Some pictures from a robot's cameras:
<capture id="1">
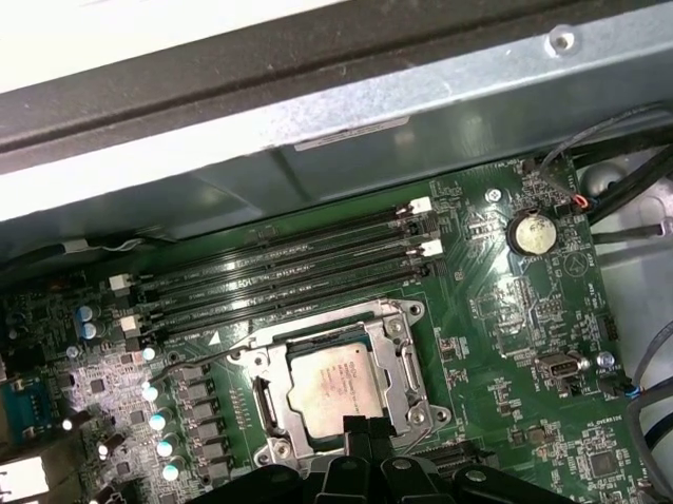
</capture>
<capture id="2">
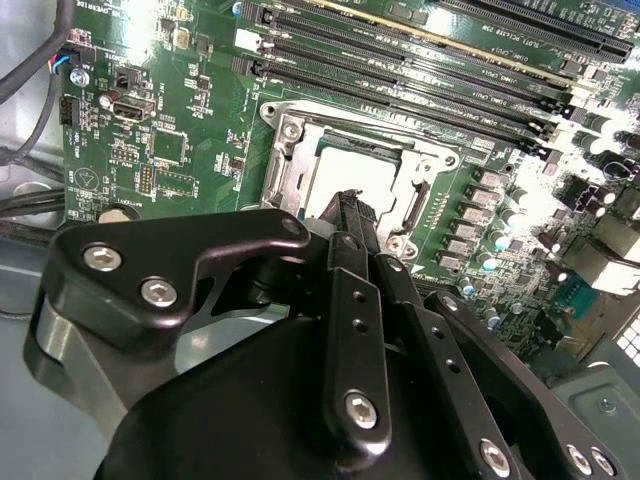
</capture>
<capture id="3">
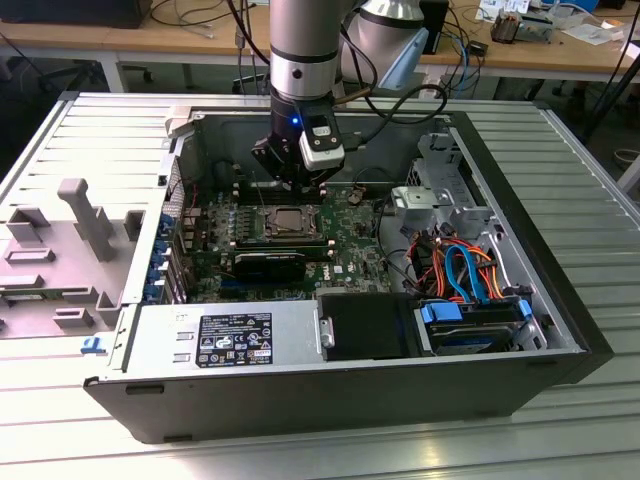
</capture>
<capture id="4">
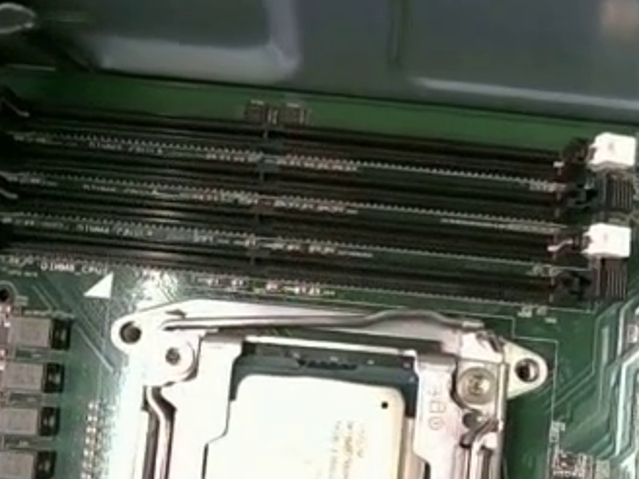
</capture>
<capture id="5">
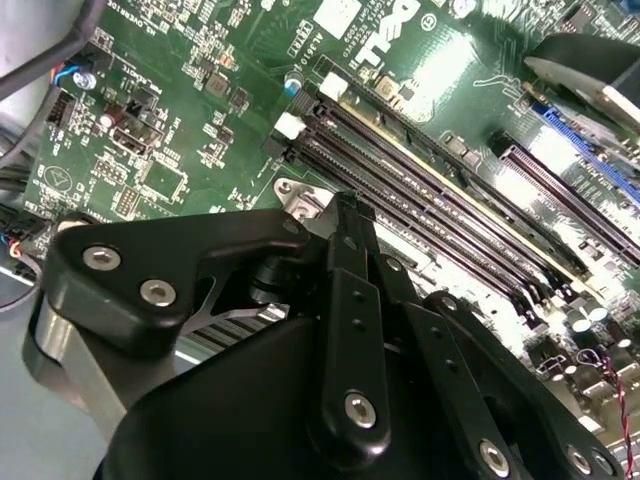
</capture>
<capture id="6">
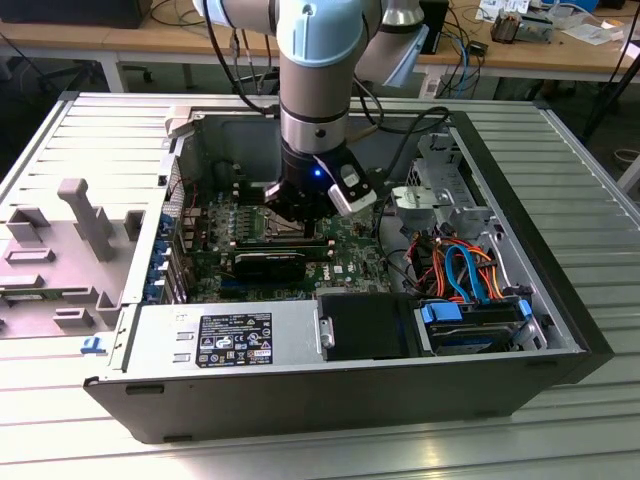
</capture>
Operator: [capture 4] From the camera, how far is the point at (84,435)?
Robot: approx. 18.0cm
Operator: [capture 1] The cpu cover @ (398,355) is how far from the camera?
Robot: approx. 20.6cm
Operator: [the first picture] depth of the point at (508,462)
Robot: approx. 21.0cm
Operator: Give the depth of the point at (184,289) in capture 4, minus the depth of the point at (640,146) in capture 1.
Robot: -3.8cm
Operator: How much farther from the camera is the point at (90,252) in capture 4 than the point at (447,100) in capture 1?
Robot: 12.5cm
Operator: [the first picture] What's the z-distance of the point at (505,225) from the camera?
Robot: approx. 21.0cm
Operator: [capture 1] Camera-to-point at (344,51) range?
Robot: approx. 6.2cm
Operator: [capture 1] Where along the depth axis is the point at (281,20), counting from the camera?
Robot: approx. 6.1cm
